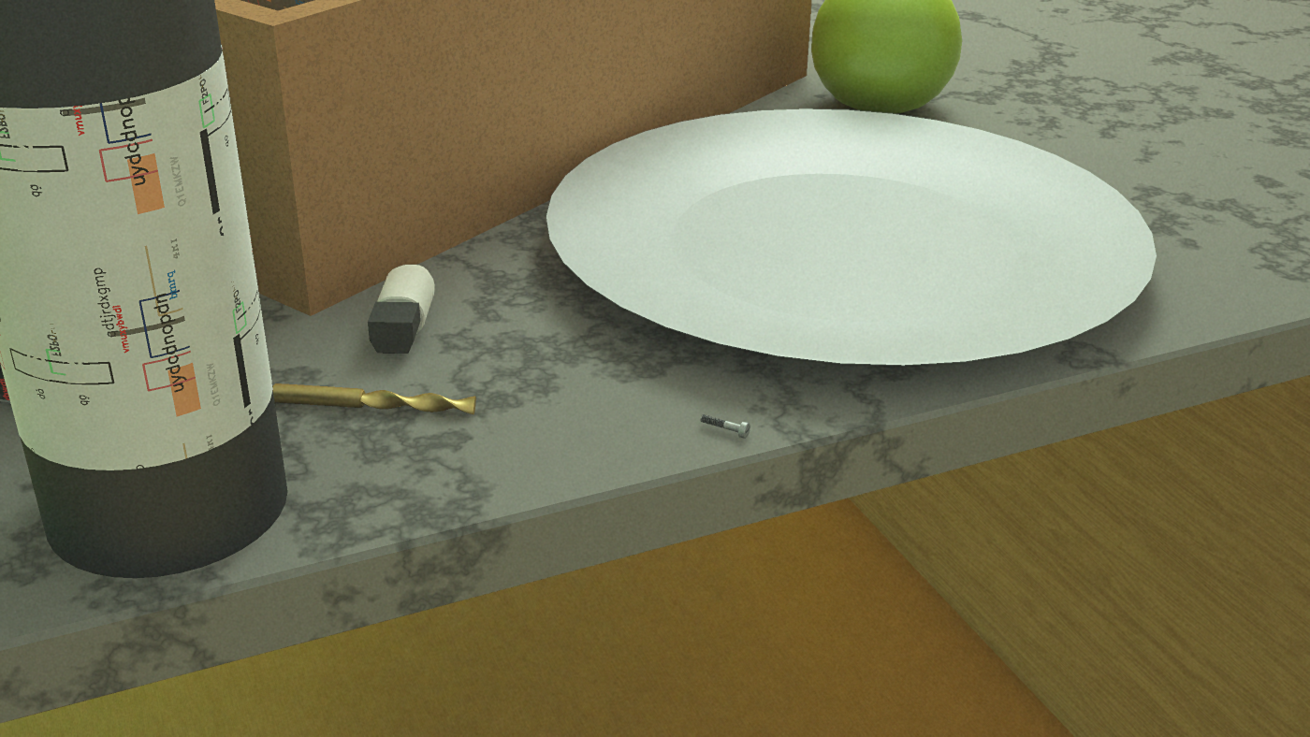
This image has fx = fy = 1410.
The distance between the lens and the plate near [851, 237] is 63.5 centimetres.
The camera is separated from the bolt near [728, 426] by 50.0 centimetres.
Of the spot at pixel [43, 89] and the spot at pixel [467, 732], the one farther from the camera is the spot at pixel [467, 732].
